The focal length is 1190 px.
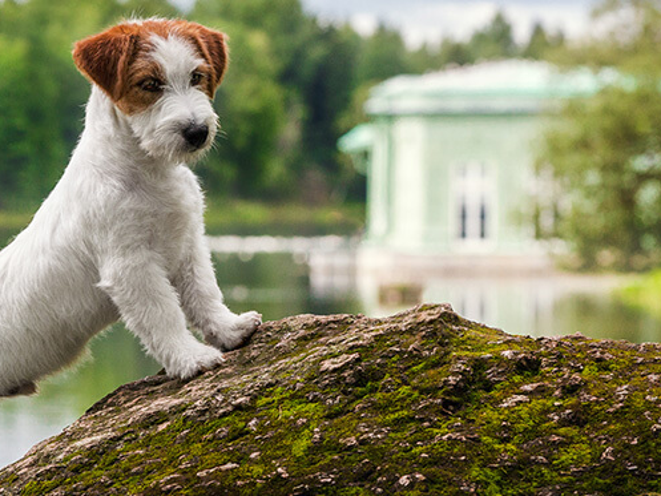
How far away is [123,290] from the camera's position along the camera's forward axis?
3.43 meters

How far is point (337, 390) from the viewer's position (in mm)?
3368

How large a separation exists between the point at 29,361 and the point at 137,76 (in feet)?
3.02

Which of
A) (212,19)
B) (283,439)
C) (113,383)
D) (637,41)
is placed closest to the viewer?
(283,439)

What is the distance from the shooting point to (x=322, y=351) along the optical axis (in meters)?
3.55

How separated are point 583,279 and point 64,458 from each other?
28.5 metres

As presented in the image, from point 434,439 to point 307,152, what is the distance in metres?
75.6

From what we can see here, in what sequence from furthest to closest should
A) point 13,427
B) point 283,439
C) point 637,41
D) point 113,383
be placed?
1. point 637,41
2. point 113,383
3. point 13,427
4. point 283,439

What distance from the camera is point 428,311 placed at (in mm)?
3676

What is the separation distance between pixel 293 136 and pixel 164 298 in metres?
73.5

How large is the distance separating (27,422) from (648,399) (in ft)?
46.3

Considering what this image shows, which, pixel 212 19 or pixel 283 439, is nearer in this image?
pixel 283 439

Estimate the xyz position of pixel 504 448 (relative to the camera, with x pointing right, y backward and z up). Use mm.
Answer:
(457, -3163, -528)

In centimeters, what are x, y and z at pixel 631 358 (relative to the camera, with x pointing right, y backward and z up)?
(88, -354, -32)

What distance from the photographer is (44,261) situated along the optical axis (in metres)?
3.52

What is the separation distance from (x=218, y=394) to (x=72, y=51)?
1060 mm

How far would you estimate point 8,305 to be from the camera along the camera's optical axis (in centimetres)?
352

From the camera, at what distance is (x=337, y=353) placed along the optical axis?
350 cm

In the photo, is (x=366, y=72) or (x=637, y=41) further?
(x=366, y=72)

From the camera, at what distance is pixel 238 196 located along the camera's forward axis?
245 feet

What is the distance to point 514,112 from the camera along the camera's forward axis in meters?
33.2

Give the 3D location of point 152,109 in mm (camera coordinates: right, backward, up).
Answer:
(-501, -3340, 389)

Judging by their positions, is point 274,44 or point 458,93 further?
point 274,44
